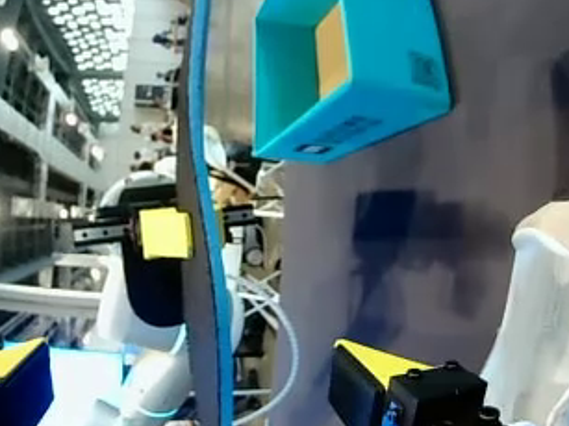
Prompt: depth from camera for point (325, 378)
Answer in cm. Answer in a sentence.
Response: From the viewpoint of this photo, point (325, 378) is 68 centimetres away.

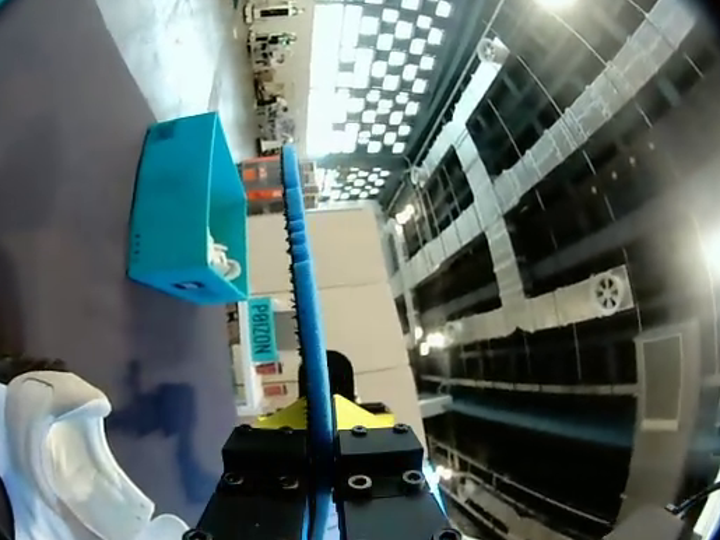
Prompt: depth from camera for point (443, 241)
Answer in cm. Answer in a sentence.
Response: From the viewpoint of this photo, point (443, 241) is 759 centimetres away.

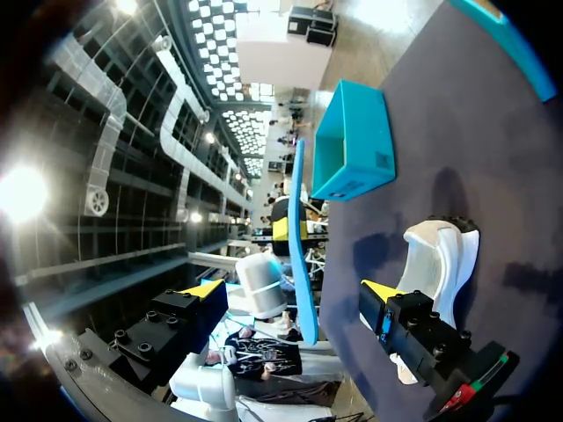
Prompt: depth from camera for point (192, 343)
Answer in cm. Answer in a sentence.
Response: From the viewpoint of this photo, point (192, 343) is 6 centimetres away.

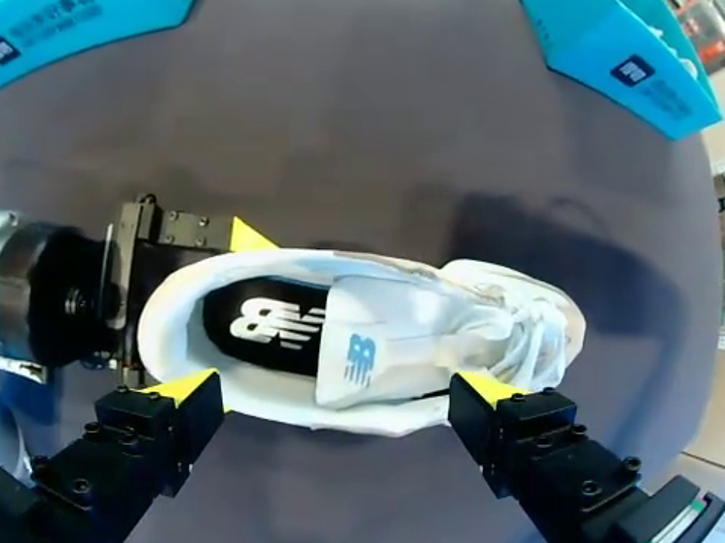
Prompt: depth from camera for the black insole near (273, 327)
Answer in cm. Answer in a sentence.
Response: From the viewpoint of this photo, the black insole near (273, 327) is 18 centimetres away.

